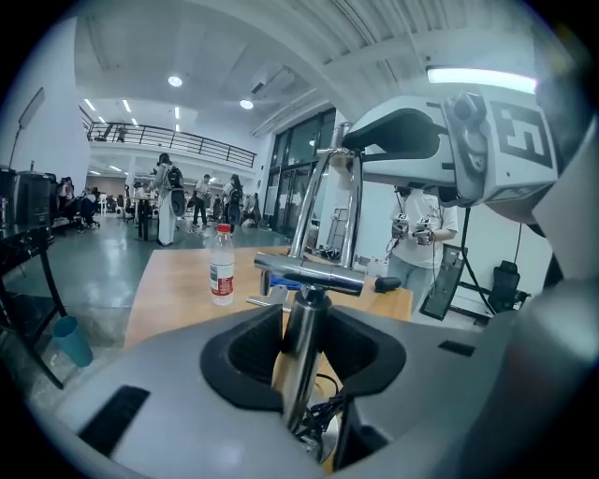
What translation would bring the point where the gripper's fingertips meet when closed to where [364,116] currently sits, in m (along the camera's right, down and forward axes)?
(0.059, -0.181, 0.002)

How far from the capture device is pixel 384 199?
245.6 cm

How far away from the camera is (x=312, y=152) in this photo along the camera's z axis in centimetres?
403.2

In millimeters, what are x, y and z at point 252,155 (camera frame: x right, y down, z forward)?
(-2062, -3586, 5439)

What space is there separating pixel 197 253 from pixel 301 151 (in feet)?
15.72

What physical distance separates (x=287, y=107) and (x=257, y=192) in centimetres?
337.8

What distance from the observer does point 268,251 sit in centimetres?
99.1

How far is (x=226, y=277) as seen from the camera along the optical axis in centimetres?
33.8

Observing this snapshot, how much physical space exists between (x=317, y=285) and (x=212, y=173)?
629.1 centimetres

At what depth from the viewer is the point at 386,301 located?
502 millimetres

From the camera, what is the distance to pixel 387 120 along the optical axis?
0.10 meters

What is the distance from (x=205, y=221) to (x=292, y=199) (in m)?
2.85

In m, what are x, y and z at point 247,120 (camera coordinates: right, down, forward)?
(-2.134, -4.836, 4.575)

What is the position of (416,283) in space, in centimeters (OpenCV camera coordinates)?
(85.4, 33.7, 84.2)

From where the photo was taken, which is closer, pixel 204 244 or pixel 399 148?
pixel 399 148

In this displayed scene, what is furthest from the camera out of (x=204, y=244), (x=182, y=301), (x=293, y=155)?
(x=293, y=155)

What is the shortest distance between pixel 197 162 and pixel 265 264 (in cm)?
613.6

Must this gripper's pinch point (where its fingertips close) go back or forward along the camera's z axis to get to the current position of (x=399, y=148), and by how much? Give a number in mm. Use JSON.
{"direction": "forward", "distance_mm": 21}

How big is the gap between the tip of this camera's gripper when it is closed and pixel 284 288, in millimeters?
339

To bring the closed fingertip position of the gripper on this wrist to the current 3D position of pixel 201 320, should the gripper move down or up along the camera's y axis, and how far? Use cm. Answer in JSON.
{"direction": "down", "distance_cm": 14.6}

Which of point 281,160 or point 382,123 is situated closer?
point 382,123

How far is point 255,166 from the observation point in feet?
18.60

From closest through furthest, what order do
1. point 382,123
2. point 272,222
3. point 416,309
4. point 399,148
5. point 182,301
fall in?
1. point 382,123
2. point 399,148
3. point 182,301
4. point 416,309
5. point 272,222

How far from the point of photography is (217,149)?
173.32 inches

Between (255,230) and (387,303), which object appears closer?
(387,303)

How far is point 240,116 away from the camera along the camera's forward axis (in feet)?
14.04

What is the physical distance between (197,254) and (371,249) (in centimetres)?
280.3
